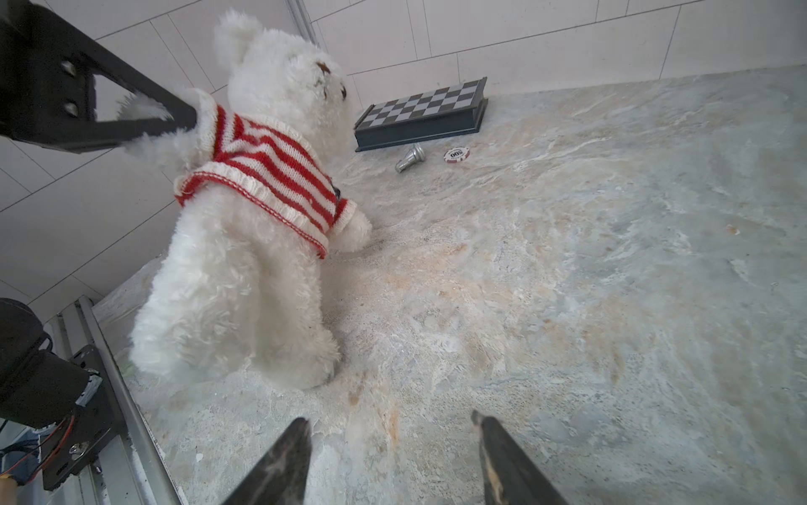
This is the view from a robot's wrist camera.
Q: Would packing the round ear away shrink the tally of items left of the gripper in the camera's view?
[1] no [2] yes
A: 2
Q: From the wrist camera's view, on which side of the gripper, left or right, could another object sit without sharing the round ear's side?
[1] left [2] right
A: 2
